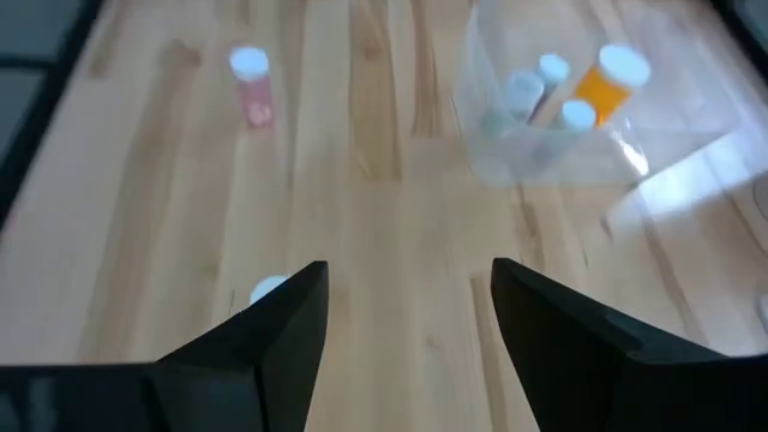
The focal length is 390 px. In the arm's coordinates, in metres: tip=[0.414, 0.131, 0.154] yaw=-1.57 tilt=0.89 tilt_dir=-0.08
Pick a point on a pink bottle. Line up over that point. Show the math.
Pink bottle: pixel (249, 61)
Where the gripper would land: (376, 373)
Offset right in the picture ≈ -0.098 m
Offset up in the picture ≈ 0.196 m
Picture right, in the arm's axes = (cos(yaw), sin(yaw)) = (cos(-1.57), sin(-1.57)) = (0.001, -1.000)
Picture up, in the arm's axes = (-sin(yaw), cos(yaw)) = (1.000, 0.001)
Move = offset right · picture right + offset up · picture up = -0.098 · (0.001, -1.000) + 0.196 · (1.000, 0.001) = (0.196, 0.098) m
New position = tip + move = (0.414, 0.131) + (0.196, 0.098) = (0.610, 0.229) m
Length of the move = √(0.196² + 0.098²) = 0.219 m
Already lined up (within 0.02 m)? 0.219 ≥ 0.02, so no
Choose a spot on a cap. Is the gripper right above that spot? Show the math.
Cap: pixel (577, 112)
Where the gripper would land: (376, 373)
Offset right in the picture ≈ 0.143 m
Offset up in the picture ≈ 0.173 m
Picture right, in the arm's axes = (cos(yaw), sin(yaw)) = (cos(-1.57), sin(-1.57)) = (0.001, -1.000)
Picture up, in the arm's axes = (-sin(yaw), cos(yaw)) = (1.000, 0.001)
Move = offset right · picture right + offset up · picture up = 0.143 · (0.001, -1.000) + 0.173 · (1.000, 0.001) = (0.173, -0.143) m
New position = tip + move = (0.414, 0.131) + (0.173, -0.143) = (0.587, -0.012) m
Length of the move = √(0.173² + (-0.143)²) = 0.224 m
Lined up (within 0.02 m)? 0.224 ≥ 0.02, so no
